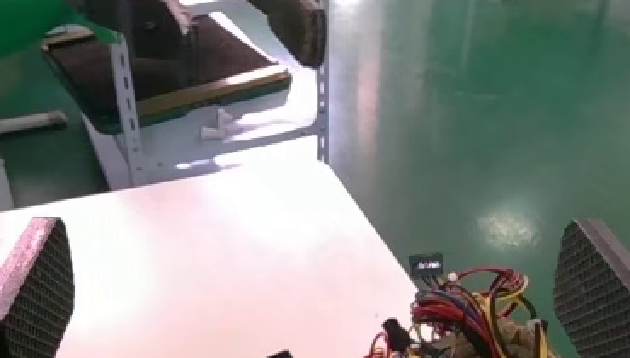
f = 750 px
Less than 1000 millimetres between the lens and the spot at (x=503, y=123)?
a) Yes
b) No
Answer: b)
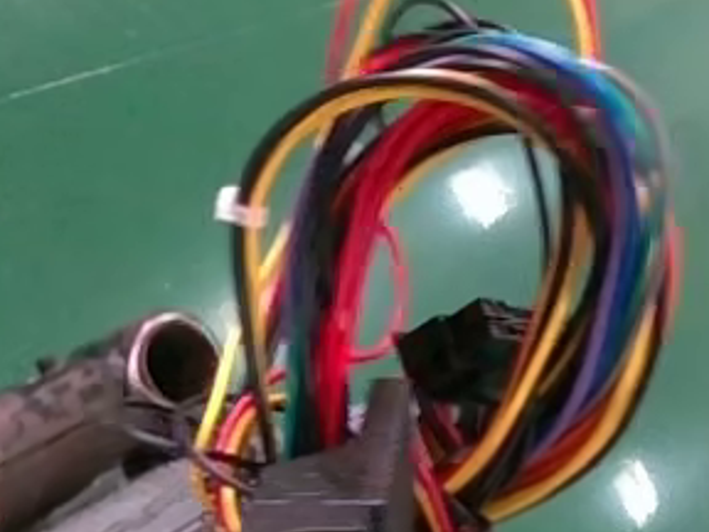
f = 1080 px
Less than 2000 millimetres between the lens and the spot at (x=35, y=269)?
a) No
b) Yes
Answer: b)
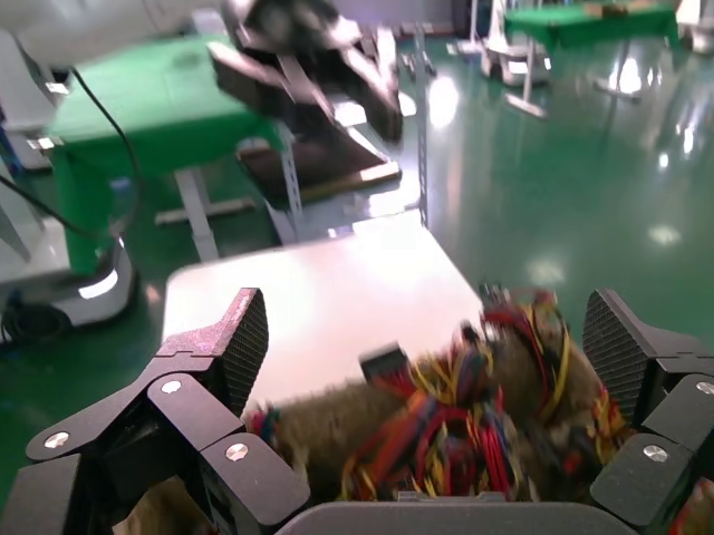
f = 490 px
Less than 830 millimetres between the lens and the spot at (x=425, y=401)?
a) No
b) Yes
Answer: b)
